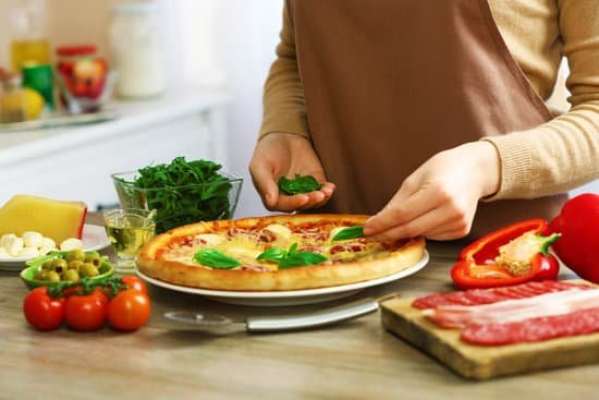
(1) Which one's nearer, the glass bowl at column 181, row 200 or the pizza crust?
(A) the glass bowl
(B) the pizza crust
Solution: B
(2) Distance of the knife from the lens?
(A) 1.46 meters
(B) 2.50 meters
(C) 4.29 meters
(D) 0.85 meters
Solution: A
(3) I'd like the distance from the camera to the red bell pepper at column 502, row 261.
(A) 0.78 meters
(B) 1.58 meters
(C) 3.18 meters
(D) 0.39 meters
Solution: B
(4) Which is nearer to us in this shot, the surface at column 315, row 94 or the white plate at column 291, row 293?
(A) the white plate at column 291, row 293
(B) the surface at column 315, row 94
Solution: A
